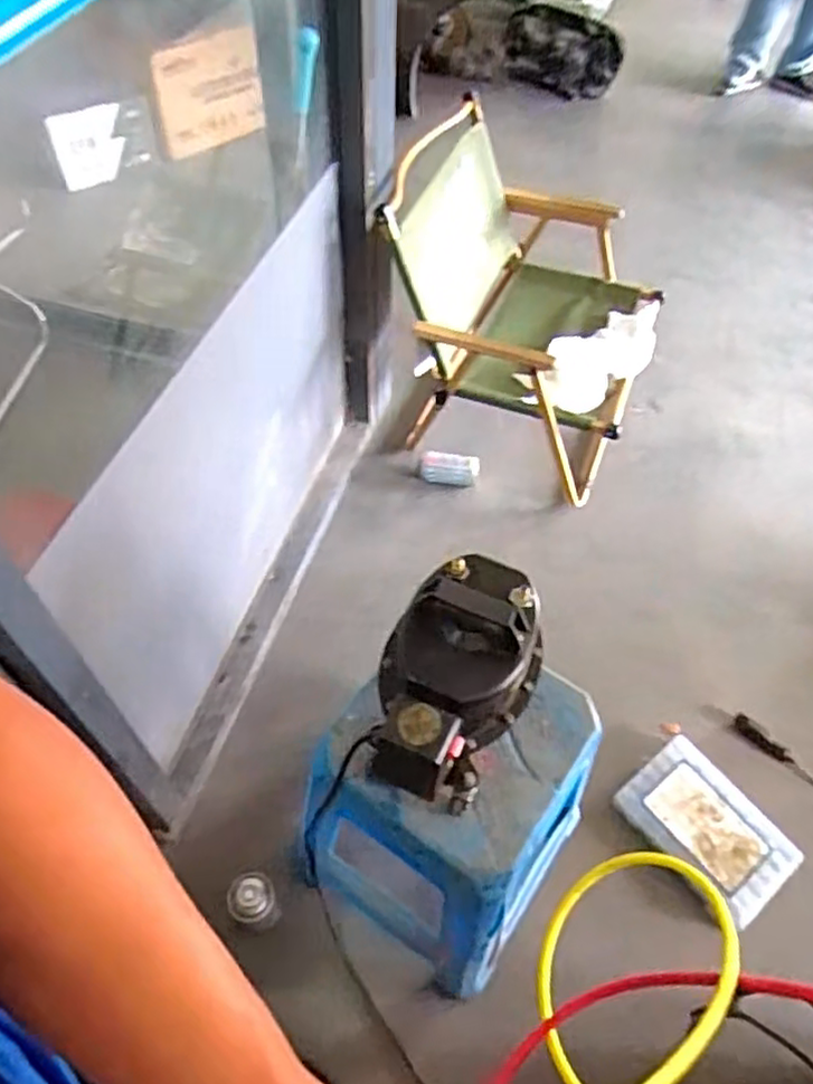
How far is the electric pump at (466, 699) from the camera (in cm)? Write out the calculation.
Endpoints: (507, 565), (406, 792)
True span ≈ 25.5 cm
Span in pixels = sqrt((507 - 406)^2 + (792 - 565)^2) = 248 px
Focal length ≈ 760 px
Depth = focal length * true span / span in pixels = 760 * 25.5 / 248 = 78.1 cm
